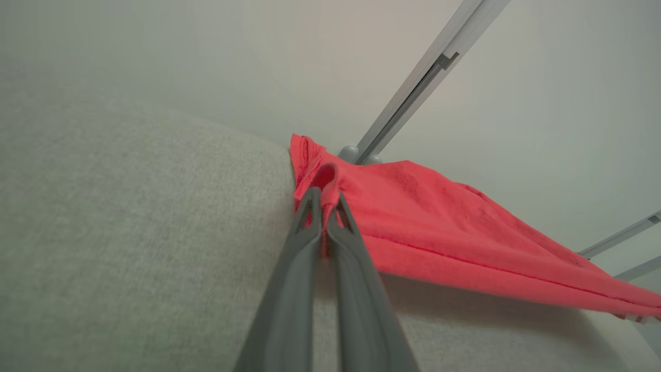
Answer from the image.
Of the pair the spot at pixel 433,32 and the spot at pixel 58,267, the one farther out is the spot at pixel 433,32.
The camera sees the spot at pixel 210,133 at a depth of 22.3 centimeters.
Seen from the camera, of the spot at pixel 500,352 and the spot at pixel 210,343 the further one is the spot at pixel 500,352.
From the lens, the spot at pixel 261,270 is about 14.9 centimeters away.
Going straight from the spot at pixel 210,343 to the spot at pixel 500,352 covers 20.8 centimeters.
The spot at pixel 136,40 lies at roughly 41.8 centimeters from the camera.
